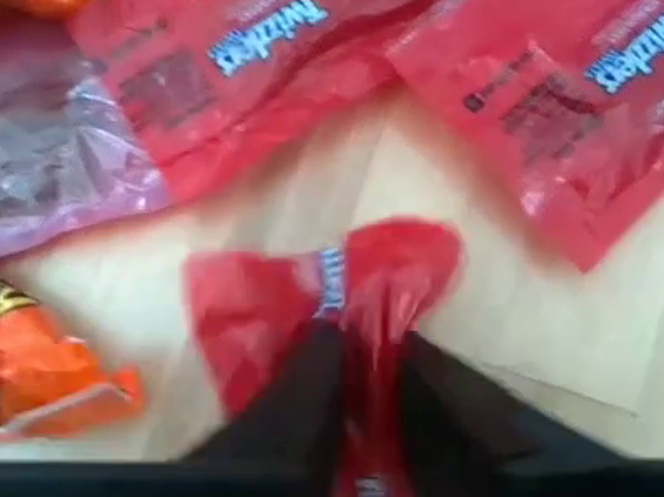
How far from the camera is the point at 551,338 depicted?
3.73 inches

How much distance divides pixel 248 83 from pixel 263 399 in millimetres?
54

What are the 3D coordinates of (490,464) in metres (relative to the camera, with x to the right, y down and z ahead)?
(0.018, 0.024, 0.061)

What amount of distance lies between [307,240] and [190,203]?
0.022 meters

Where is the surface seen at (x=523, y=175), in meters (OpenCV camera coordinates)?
(0.033, -0.013, 0.094)

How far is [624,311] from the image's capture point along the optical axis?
0.098 meters

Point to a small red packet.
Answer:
(328, 293)

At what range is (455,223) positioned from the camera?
0.312 feet

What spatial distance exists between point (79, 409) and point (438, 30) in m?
0.090

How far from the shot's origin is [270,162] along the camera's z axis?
3.89 inches

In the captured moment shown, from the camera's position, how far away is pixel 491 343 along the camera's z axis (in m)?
0.092

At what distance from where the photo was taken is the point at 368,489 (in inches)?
3.50

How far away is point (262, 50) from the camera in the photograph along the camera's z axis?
96 mm

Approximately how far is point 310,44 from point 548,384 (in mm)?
73

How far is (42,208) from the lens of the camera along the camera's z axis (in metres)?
0.094
